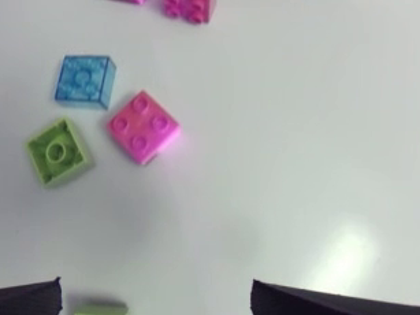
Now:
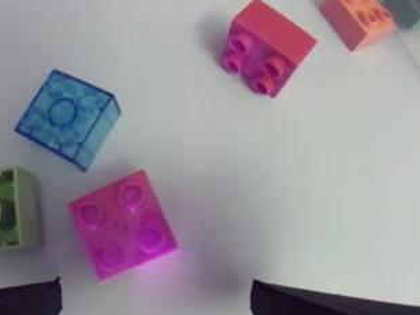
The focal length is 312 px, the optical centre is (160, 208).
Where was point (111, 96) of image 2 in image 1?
[107, 58]
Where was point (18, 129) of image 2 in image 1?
[57, 97]
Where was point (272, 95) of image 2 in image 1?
[206, 21]
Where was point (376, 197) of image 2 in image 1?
[303, 60]
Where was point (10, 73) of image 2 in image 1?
[31, 71]
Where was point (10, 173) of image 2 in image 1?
[64, 123]
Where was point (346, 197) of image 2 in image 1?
[280, 66]
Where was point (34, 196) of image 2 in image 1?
[81, 135]
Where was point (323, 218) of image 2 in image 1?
[268, 83]
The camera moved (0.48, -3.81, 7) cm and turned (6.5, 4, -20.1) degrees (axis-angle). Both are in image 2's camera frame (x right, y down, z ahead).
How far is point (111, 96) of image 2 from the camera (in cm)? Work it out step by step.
In image 1: (107, 58)
Lens distortion: too large to triangulate
Estimated depth ≈ 11.4 cm
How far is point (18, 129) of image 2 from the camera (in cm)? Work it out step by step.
In image 1: (57, 97)
Lens distortion: too large to triangulate
Estimated depth ≈ 11.6 cm
